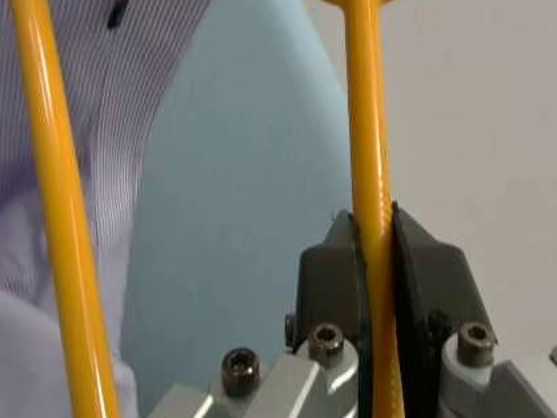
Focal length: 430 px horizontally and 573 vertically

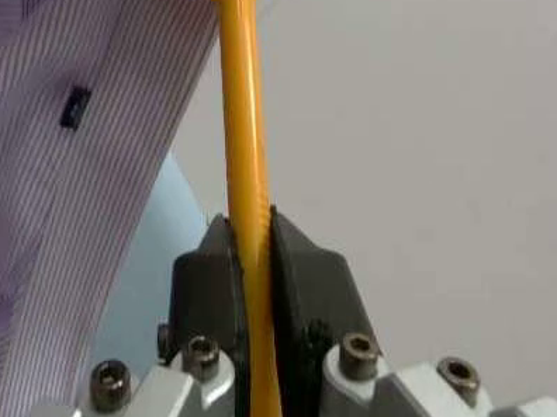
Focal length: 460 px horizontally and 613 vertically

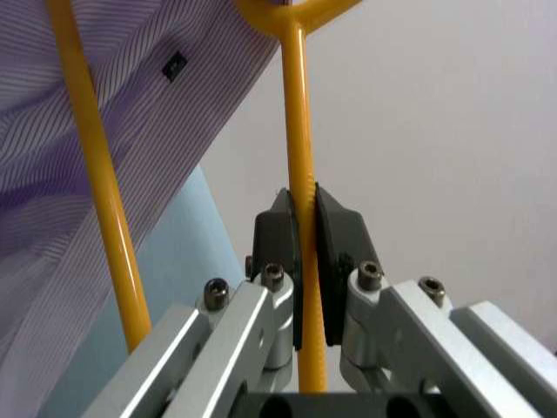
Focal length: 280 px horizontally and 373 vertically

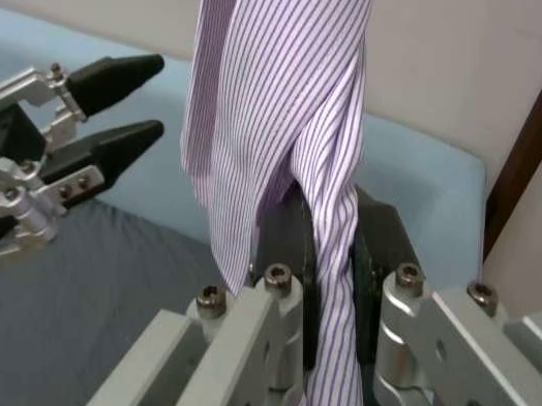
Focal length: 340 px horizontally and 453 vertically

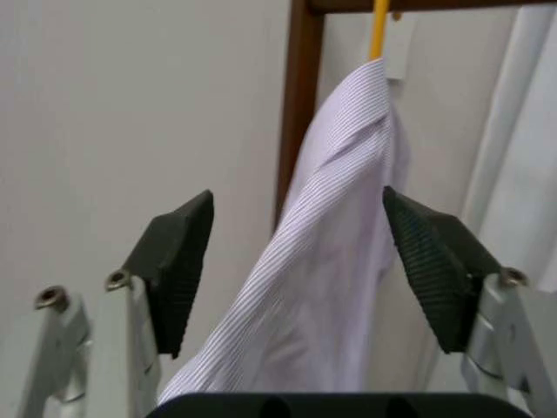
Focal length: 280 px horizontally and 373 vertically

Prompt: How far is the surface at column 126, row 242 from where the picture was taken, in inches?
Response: About 17.5 in.

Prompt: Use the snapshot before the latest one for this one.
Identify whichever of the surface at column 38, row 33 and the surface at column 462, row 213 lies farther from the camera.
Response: The surface at column 38, row 33, by depth.

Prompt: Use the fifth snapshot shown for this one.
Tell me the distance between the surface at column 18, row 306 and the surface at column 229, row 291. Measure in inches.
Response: Somewhere around 13.0 in.

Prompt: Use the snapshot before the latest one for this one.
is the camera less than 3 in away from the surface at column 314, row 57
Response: no

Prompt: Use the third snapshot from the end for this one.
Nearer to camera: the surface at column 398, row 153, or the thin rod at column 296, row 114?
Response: The nearer one is the thin rod at column 296, row 114.

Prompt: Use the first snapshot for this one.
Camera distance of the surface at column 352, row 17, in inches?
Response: It's about 5.5 in away.

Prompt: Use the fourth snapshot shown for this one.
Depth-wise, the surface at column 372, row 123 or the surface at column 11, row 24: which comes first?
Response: The surface at column 372, row 123, it seems.

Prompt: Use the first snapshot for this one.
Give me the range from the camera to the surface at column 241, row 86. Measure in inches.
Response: Looks like 19.9 in.

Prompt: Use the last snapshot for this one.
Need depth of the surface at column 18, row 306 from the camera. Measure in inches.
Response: Estimated at 17.2 in.

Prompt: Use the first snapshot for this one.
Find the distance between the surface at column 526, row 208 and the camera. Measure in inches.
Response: The camera is 19.1 in from the surface at column 526, row 208.

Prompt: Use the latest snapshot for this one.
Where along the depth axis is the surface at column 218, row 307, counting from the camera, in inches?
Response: Roughly 20.5 in from the viewpoint.

